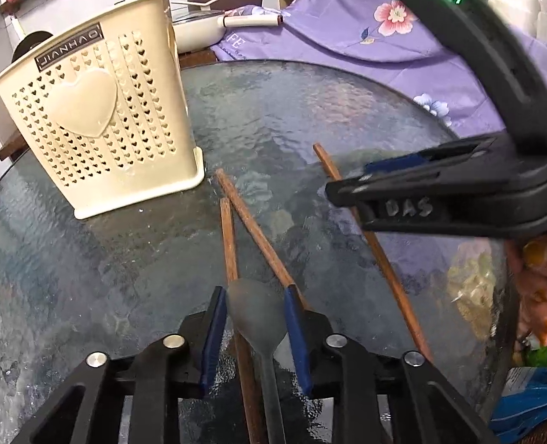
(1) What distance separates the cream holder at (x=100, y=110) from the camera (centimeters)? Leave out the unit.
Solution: 13.6
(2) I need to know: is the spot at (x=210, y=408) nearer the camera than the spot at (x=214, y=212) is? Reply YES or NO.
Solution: YES
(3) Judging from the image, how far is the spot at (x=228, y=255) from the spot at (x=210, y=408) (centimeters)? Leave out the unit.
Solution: 9.4
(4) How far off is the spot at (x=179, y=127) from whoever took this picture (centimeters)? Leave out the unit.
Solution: 17.2
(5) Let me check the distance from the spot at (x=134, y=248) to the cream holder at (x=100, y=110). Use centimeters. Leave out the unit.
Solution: 10.4
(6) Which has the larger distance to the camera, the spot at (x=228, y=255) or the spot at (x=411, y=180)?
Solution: spot at (x=228, y=255)
